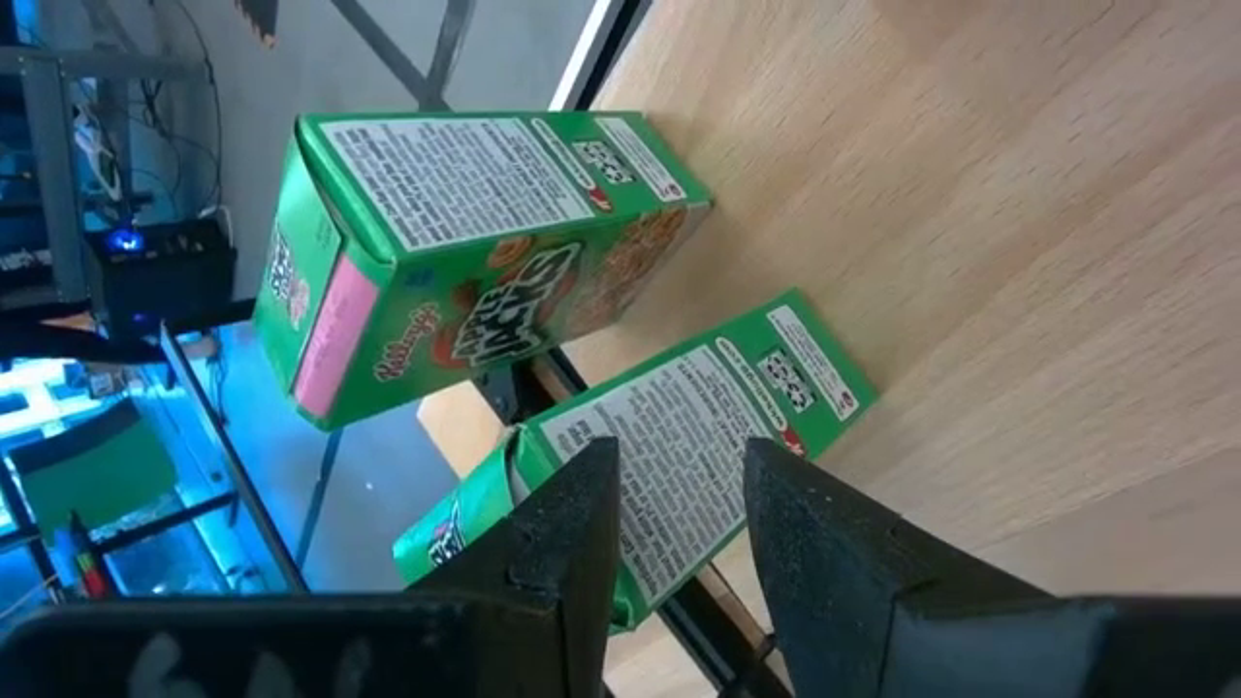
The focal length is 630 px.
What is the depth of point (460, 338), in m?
0.170
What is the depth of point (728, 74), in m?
0.193
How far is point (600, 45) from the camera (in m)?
0.252
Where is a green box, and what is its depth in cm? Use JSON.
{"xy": [476, 233], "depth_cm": 13.6}
